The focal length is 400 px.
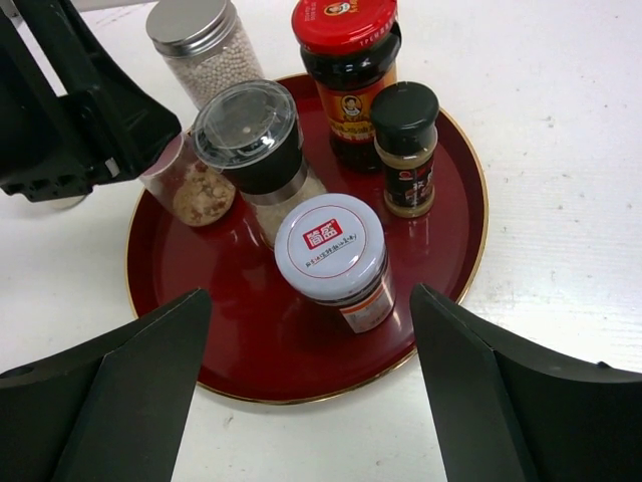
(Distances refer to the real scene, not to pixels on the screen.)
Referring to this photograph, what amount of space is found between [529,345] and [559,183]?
0.877 feet

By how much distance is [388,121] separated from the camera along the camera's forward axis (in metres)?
0.231

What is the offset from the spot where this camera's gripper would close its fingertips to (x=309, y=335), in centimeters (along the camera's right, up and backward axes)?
(-0.5, -4.9, -14.6)

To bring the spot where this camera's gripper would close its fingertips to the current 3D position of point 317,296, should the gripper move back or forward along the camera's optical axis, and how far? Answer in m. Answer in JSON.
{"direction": "forward", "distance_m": 0.062}

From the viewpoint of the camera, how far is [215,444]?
280mm

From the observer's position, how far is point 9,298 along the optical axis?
0.385m

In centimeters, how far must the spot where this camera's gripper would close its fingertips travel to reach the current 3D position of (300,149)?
11.5

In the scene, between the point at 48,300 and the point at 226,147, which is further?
the point at 48,300

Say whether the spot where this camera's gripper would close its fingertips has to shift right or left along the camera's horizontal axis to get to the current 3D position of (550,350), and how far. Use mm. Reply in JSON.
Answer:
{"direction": "right", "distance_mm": 54}

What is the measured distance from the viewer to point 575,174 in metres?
0.305

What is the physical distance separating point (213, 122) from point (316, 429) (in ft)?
0.687

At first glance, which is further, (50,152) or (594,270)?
(594,270)

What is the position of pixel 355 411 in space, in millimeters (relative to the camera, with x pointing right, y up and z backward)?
(22, -114, -268)

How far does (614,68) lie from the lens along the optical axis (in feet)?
1.111

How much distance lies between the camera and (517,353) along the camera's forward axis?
0.265 feet

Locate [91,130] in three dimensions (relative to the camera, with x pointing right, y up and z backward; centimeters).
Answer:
(-11.8, 5.9, -20.0)

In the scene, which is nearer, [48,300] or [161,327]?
[161,327]

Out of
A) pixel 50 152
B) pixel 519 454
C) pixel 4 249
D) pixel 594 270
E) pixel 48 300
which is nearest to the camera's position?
pixel 519 454

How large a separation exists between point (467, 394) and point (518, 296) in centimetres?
21.1

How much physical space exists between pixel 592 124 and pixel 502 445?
338 mm

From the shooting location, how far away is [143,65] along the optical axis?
50.2 centimetres

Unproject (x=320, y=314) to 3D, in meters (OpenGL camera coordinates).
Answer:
(-0.002, -0.053, -0.300)

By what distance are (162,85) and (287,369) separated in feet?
1.244

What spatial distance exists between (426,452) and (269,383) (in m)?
0.116

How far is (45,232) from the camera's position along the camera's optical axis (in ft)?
1.356

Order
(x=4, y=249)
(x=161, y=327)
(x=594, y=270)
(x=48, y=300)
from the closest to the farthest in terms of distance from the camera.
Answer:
1. (x=161, y=327)
2. (x=594, y=270)
3. (x=48, y=300)
4. (x=4, y=249)

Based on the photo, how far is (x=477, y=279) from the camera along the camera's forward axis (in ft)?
0.944
